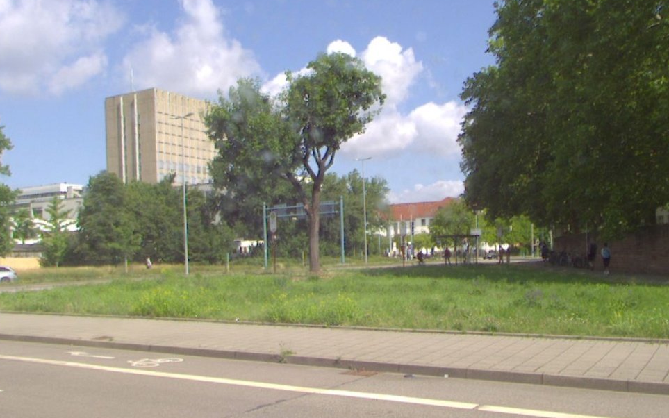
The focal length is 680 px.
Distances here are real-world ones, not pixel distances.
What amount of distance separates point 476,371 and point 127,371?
16.4 feet

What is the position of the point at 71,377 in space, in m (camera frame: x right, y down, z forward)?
(-3.67, 2.26, 9.31)

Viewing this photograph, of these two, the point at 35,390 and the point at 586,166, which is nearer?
the point at 35,390

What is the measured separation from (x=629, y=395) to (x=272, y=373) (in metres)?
4.65

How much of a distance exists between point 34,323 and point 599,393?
13191 mm

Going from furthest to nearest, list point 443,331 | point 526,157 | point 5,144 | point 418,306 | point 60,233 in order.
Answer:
point 60,233 > point 5,144 > point 526,157 > point 418,306 > point 443,331

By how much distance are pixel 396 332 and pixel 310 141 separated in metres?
22.7

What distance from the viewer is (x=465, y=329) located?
40.5 ft

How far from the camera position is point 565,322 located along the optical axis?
11.6 meters

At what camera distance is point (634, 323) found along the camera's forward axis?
1160 centimetres

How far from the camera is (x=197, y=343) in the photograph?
12019 mm

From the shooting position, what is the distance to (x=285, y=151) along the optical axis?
3250cm

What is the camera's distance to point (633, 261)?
36.0 m

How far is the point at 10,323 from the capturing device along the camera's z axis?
16112 mm

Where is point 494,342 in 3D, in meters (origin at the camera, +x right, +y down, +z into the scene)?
(2.63, 2.12, 11.15)

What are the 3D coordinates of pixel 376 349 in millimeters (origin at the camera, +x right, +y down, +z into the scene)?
(669, 2172, 10809)

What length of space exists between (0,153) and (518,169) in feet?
157

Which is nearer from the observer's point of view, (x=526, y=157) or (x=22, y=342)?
(x=22, y=342)

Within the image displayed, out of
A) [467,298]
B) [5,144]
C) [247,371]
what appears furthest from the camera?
[5,144]

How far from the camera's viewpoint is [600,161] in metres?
28.3

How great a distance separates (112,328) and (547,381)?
9.69 meters

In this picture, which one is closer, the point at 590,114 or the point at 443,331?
the point at 443,331

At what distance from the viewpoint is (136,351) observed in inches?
472
